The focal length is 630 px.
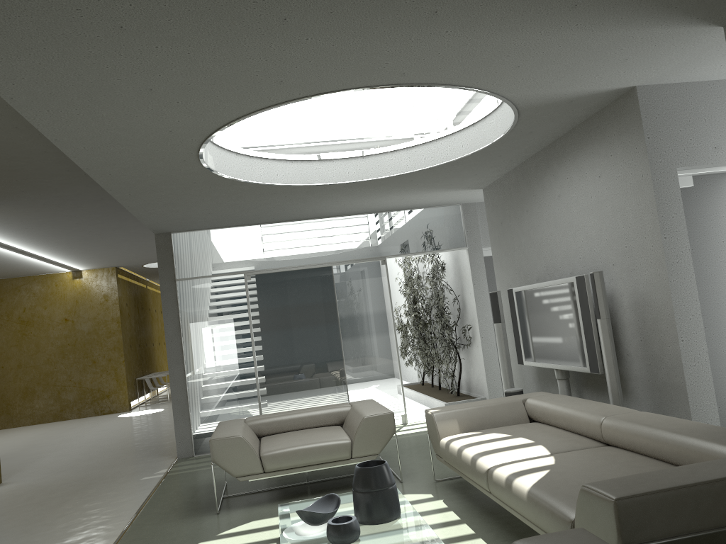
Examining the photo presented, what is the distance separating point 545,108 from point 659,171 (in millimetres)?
911

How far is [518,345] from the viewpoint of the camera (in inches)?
249

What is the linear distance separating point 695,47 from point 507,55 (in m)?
1.22

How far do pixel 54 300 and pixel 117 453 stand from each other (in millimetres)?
7026

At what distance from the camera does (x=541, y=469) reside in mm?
3335

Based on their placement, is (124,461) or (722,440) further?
(124,461)

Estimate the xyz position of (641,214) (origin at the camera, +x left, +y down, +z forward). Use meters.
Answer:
(-1.98, -0.40, 4.45)

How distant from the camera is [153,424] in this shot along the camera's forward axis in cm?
1110

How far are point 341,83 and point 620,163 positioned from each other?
7.49 ft

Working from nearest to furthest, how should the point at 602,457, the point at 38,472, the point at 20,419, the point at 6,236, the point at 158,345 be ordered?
the point at 602,457 < the point at 38,472 < the point at 6,236 < the point at 20,419 < the point at 158,345

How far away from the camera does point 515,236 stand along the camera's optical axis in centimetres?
667

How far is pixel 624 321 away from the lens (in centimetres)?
481

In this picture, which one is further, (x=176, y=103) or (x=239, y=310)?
(x=239, y=310)

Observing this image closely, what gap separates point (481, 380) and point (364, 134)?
4063 millimetres

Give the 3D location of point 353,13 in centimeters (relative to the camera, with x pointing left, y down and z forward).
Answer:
(4, -116, 283)

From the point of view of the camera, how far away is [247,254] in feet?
25.5

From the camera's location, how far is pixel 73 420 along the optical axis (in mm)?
13744

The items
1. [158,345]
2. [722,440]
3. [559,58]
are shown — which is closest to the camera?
[722,440]

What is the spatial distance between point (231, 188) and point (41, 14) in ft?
10.8

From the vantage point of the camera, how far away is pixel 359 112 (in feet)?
16.4

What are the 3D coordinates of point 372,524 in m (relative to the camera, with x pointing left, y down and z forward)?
(-0.05, 1.39, 3.47)

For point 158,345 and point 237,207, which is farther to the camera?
point 158,345

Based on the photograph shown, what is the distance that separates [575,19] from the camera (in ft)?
10.4
